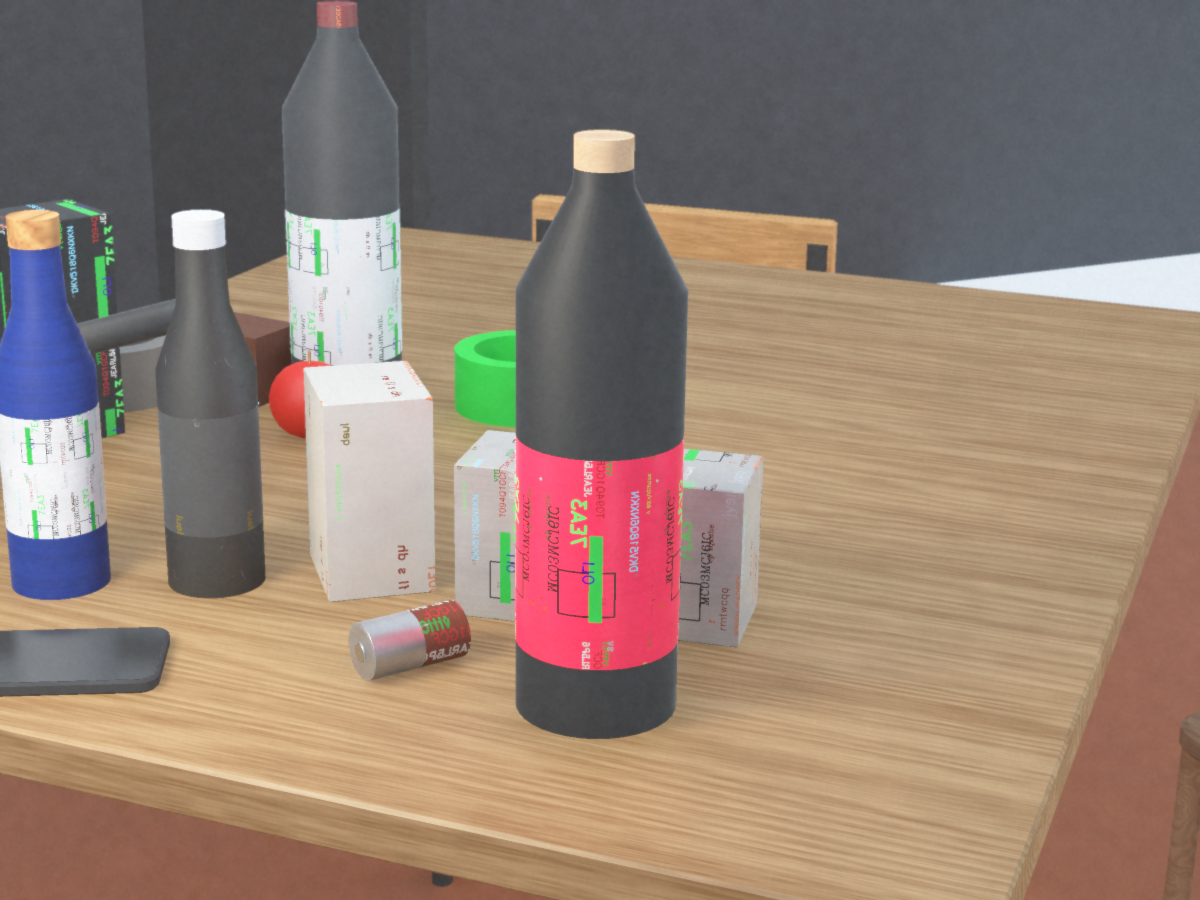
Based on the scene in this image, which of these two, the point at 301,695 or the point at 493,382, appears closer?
the point at 301,695

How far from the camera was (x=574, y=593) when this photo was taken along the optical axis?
102.4 centimetres

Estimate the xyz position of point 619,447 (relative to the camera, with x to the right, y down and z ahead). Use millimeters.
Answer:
(10, -1, 997)

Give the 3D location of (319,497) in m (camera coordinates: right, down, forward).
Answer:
(-0.171, 0.029, 1.219)

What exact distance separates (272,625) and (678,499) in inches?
11.29

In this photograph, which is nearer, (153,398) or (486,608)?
(486,608)

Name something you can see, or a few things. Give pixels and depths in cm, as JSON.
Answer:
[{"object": "battery", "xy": [409, 640], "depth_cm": 110.6}]

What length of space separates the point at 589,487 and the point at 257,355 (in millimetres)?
625

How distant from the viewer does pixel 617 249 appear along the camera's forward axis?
979 mm

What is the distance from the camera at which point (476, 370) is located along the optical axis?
1534mm

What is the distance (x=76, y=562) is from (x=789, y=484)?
50.3 cm

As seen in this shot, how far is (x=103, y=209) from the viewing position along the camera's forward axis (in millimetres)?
4642

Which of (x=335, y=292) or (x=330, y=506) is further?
(x=335, y=292)

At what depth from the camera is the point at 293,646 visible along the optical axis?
115.3 cm

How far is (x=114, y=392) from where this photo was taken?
1494 mm

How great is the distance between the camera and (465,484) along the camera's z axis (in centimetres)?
116.9

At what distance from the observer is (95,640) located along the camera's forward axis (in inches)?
44.77

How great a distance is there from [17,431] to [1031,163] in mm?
4938
